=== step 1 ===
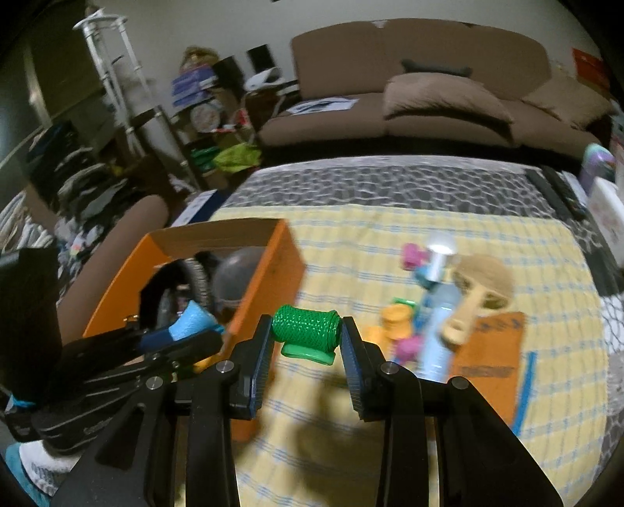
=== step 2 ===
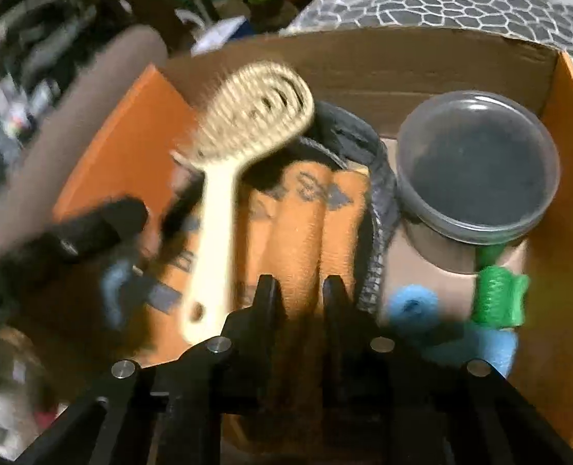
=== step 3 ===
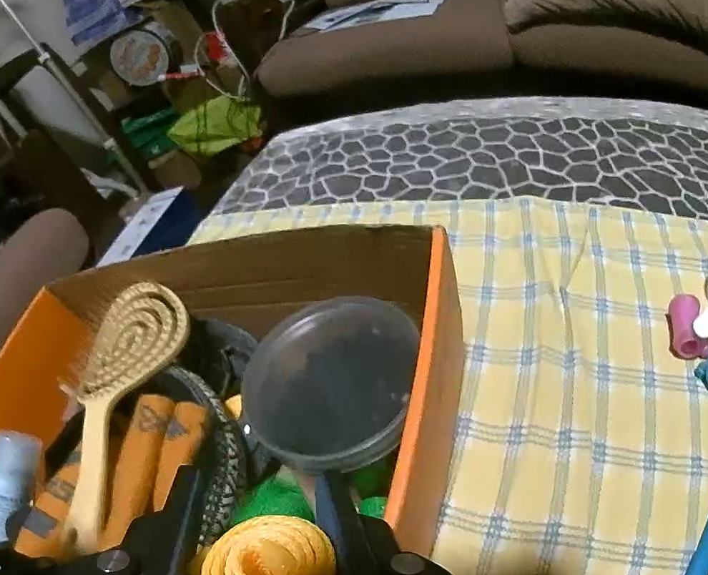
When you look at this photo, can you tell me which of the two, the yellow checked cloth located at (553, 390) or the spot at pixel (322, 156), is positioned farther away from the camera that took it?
the spot at pixel (322, 156)
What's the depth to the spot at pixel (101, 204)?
81.0 cm
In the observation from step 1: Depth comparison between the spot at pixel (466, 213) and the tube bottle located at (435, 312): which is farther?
the spot at pixel (466, 213)
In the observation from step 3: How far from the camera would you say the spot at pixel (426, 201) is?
35.6 cm
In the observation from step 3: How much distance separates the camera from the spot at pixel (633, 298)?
23.7 cm
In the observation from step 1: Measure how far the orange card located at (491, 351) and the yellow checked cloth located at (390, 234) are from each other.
22.3 cm
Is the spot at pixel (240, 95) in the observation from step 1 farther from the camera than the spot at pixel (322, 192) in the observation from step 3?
yes
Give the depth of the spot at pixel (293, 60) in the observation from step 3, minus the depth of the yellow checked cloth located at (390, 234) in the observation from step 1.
60.6 cm
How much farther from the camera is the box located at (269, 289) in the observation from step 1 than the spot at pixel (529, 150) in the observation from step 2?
12.3 cm
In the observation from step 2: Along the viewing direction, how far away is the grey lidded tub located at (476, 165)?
12.4 cm
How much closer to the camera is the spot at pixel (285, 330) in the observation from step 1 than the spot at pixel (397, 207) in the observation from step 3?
24.7 cm
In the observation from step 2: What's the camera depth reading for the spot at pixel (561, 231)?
9.9 cm
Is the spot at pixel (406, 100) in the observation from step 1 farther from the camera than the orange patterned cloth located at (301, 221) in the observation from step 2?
yes
